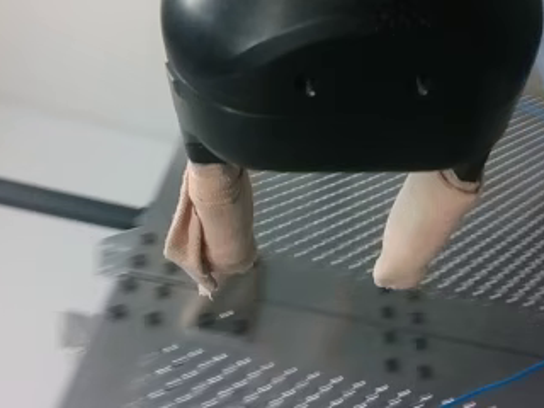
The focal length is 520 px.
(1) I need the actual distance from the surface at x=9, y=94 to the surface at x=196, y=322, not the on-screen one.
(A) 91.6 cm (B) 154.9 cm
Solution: B
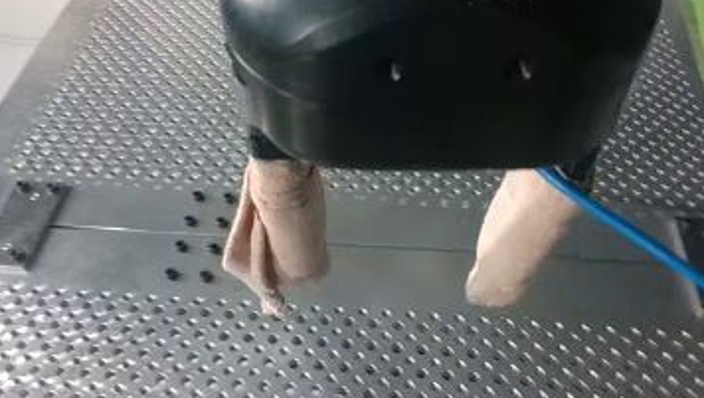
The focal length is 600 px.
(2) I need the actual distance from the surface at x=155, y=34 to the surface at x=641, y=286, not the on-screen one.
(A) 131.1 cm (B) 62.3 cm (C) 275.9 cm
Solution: B
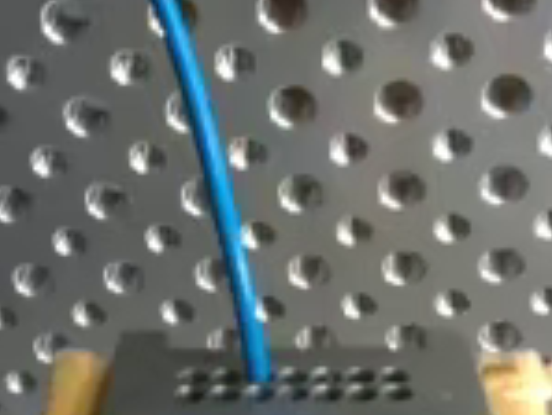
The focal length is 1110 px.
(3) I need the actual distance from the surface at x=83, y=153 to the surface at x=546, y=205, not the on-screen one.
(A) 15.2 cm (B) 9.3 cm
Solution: B
